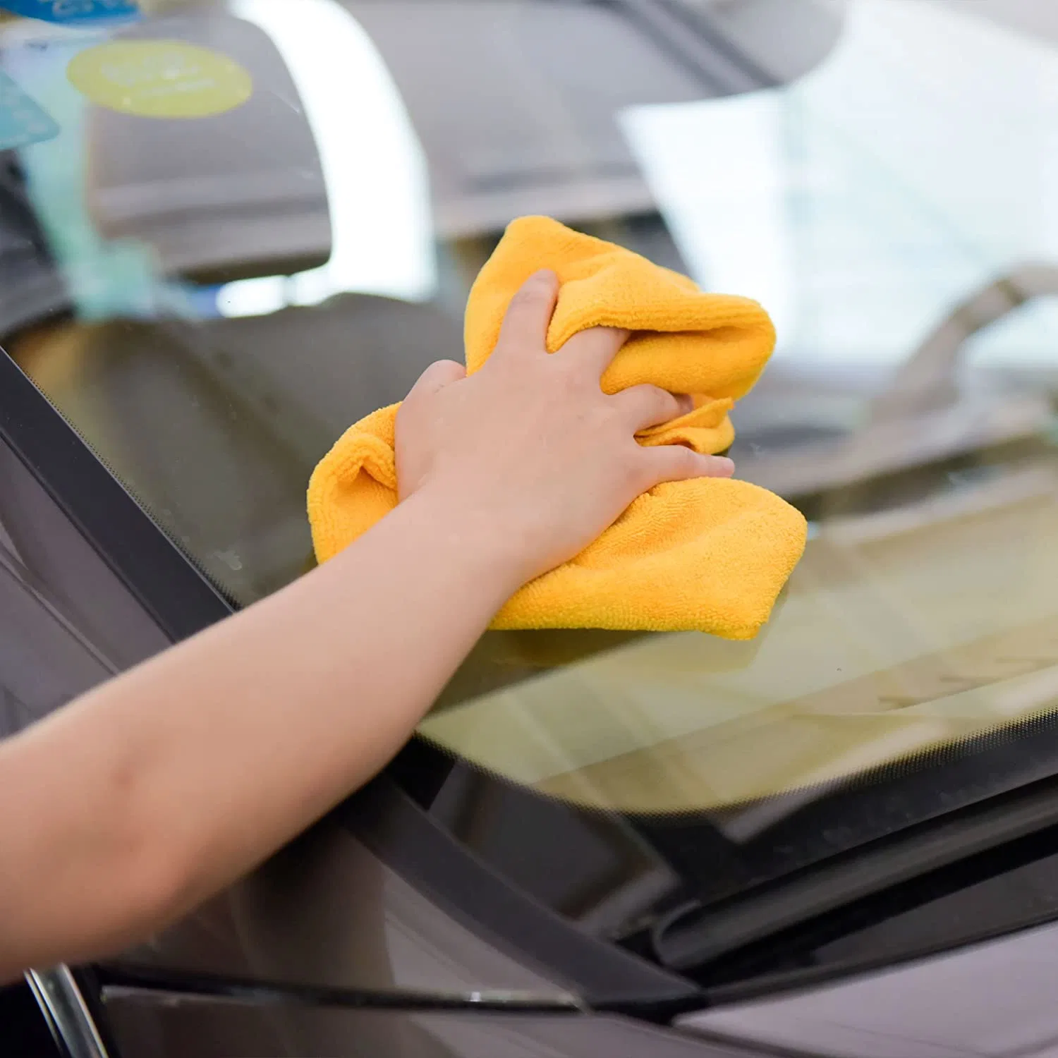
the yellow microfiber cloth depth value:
81.6 cm
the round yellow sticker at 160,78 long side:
12.4 cm
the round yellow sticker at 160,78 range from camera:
113.0 cm
